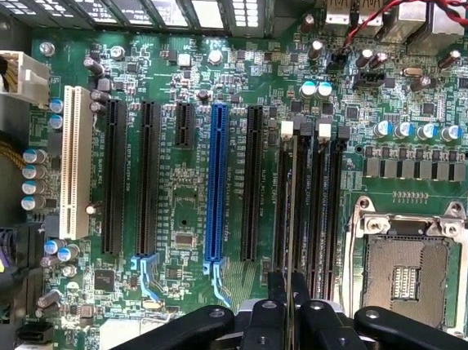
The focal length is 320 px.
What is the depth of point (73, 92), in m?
0.18
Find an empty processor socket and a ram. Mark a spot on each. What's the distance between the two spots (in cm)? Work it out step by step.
Empty processor socket: pixel (408, 269), depth ≈ 19.3 cm
Ram: pixel (291, 237), depth ≈ 18.6 cm
Gap in the image plane ≈ 7.5 cm
Depth gap = 19.3 - 18.6 = 0.7 cm
Distance = √(gap in the image plane² + depth gap²) = √(7.5² + 0.7²) = 7.5 cm
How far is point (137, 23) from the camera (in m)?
0.18
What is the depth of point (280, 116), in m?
0.19
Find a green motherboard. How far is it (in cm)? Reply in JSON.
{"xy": [180, 228], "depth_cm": 19.4}
